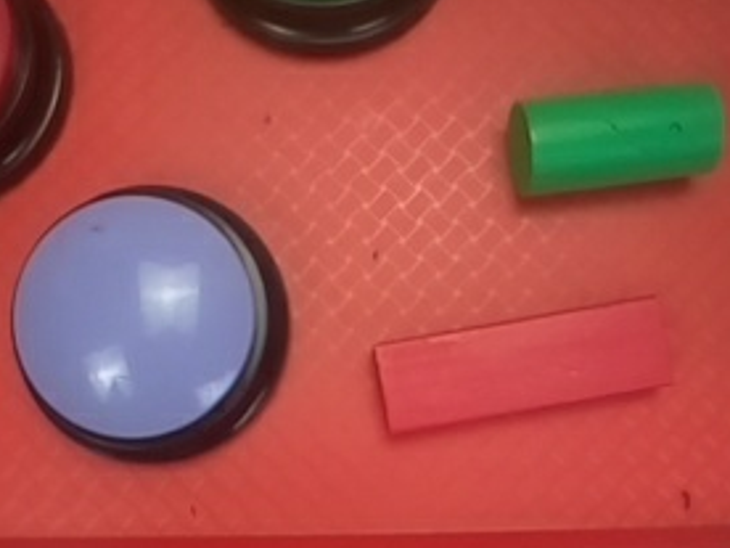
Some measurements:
What distance separates pixel column 281, row 284 from the camera, in centimeters? Approx. 27.4 cm.
what is distance of pixel column 263, row 284 to the camera
Give it in centimeters. Approx. 26.3 cm.
how far away is pixel column 405, row 385 from pixel column 263, row 284
Give it in centimeters. Approx. 5.3 cm.
Could you tell me how far apart pixel column 281, row 284 and pixel column 427, row 9 really are, in centimeters? Approx. 10.4 cm.
